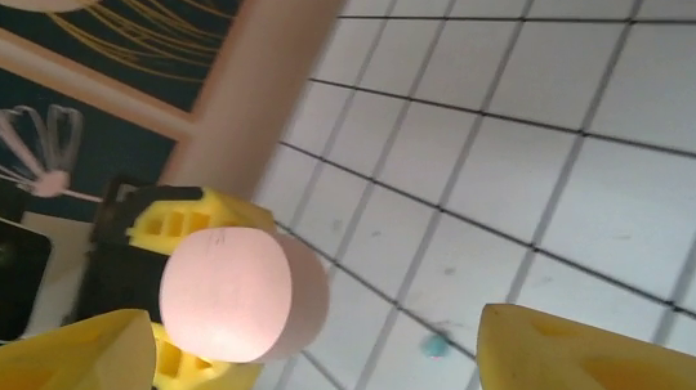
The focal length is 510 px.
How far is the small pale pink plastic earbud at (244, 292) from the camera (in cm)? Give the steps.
True span ~ 3.9 cm
Edges: (244, 228), (244, 362)
Span in the image = 362 - 228 = 134 px
Depth = focal length * true span / span in the image = 510 * 3.9 / 134 = 14.8 cm
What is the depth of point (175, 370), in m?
0.18
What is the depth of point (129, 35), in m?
0.68
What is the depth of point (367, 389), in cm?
47.2
